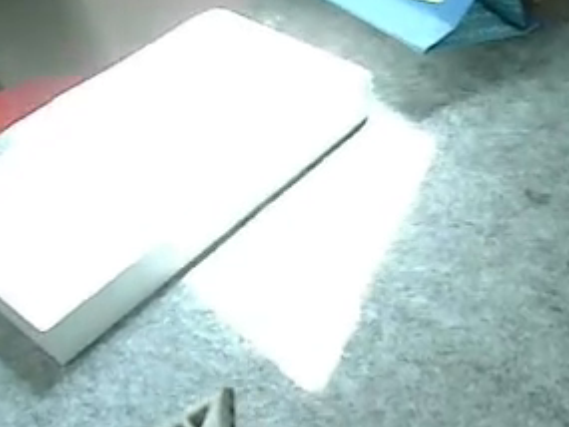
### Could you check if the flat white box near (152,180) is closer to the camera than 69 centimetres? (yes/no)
Yes

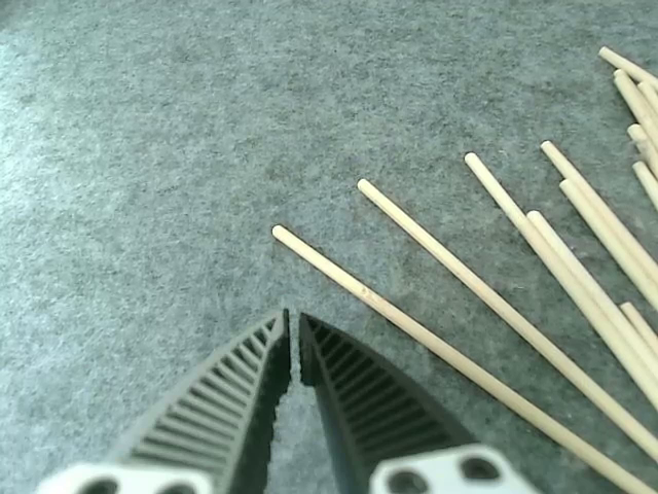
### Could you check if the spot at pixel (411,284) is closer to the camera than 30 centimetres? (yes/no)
Yes

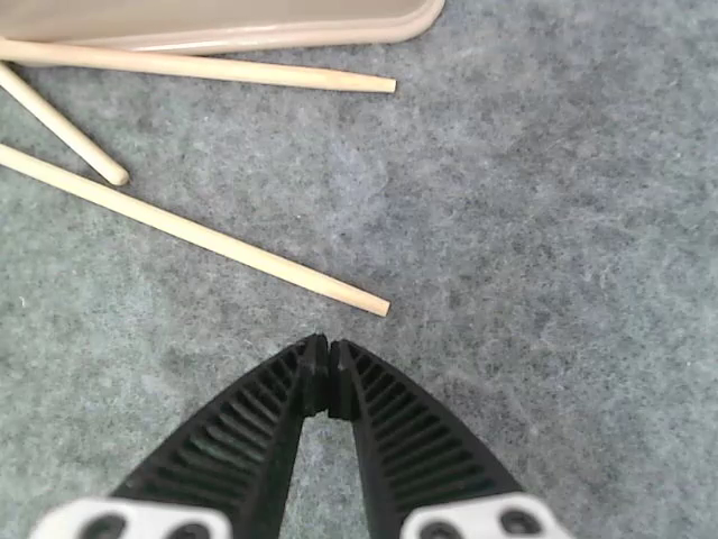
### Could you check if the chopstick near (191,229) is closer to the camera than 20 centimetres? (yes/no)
Yes

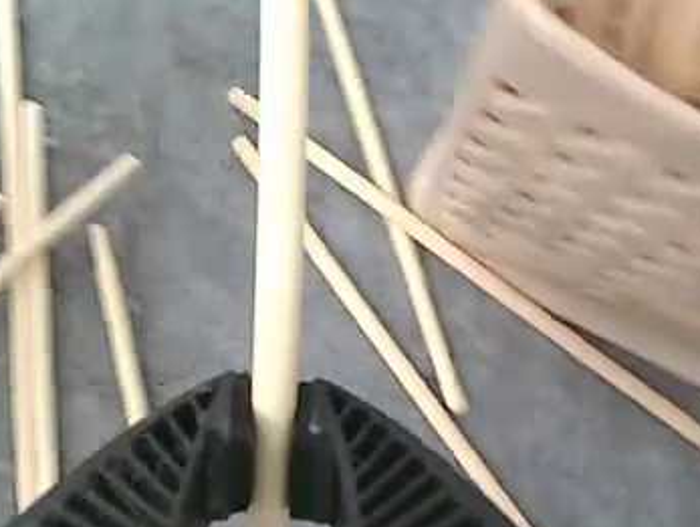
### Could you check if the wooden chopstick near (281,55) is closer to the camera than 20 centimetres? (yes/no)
Yes

